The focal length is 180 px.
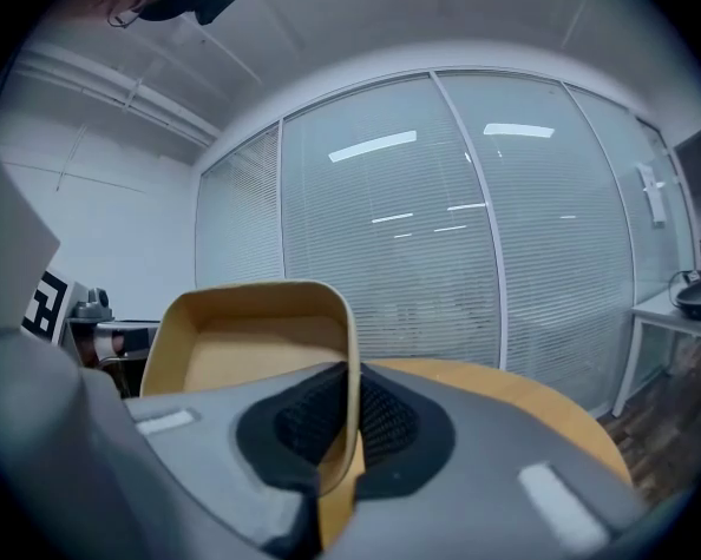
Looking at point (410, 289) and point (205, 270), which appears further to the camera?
point (205, 270)

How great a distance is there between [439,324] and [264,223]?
1176 mm

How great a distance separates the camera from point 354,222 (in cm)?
88.1

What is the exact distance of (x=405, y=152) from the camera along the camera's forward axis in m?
0.781

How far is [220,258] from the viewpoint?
4.095 feet

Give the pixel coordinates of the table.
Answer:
(542, 404)

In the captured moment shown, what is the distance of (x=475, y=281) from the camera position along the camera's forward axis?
27.64 inches

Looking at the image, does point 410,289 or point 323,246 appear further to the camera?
point 323,246

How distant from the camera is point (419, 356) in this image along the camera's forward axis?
31.06 inches

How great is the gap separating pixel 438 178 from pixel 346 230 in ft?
1.735

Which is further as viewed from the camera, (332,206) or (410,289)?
(332,206)

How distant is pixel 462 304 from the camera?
2.375 feet

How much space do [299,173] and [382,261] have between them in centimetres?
75.8

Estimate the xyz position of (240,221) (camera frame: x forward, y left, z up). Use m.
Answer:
(1.163, 0.818, 0.432)

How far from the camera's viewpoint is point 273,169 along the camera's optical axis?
3.470 feet

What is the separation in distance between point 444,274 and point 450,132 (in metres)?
0.756

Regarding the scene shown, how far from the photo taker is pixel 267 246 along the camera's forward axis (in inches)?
42.27

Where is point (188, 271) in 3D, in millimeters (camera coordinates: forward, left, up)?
(1358, 1543, 67)
